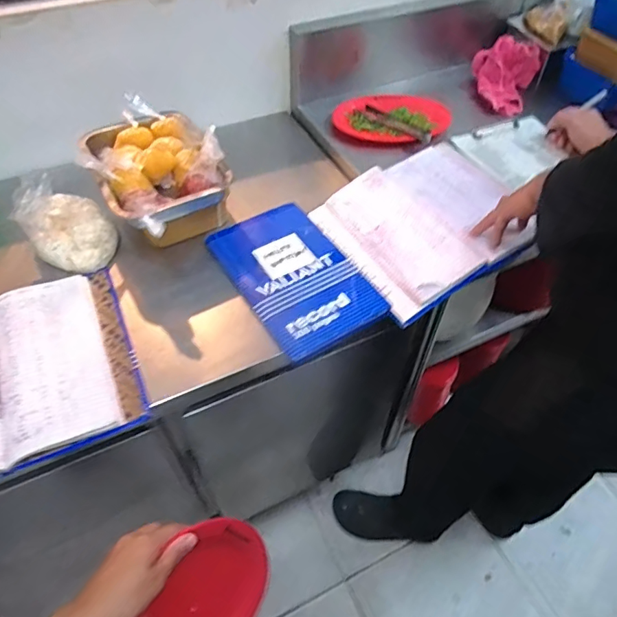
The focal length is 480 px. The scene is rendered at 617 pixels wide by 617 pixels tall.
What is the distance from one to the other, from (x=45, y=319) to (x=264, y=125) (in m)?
0.637

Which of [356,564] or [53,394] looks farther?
[356,564]

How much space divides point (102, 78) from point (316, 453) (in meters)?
0.946

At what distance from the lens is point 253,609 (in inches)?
25.70

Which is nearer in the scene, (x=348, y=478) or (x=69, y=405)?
(x=69, y=405)

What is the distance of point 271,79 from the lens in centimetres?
102.5

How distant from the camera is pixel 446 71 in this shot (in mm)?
1200

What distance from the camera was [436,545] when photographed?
4.262 ft

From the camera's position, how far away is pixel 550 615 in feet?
3.865

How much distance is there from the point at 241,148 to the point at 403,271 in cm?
51.4

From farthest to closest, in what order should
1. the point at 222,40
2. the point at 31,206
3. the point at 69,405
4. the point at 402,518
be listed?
the point at 402,518 → the point at 222,40 → the point at 31,206 → the point at 69,405

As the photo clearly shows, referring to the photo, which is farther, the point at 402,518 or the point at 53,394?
the point at 402,518

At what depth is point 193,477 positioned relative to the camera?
899mm

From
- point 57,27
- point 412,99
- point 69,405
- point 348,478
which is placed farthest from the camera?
point 348,478

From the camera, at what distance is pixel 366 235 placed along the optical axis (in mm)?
819

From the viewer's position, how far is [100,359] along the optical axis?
0.675m

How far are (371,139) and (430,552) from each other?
1.065 m

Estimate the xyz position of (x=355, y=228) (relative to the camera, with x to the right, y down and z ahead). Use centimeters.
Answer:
(8.1, -13.8, 83.2)

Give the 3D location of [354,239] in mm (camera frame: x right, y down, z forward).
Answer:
(80, -119, 827)

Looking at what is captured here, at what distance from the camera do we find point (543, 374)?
703mm

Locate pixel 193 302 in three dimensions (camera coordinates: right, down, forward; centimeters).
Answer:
(-17.8, -0.9, 74.6)

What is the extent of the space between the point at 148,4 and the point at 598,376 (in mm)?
932

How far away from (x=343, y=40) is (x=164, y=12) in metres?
0.383
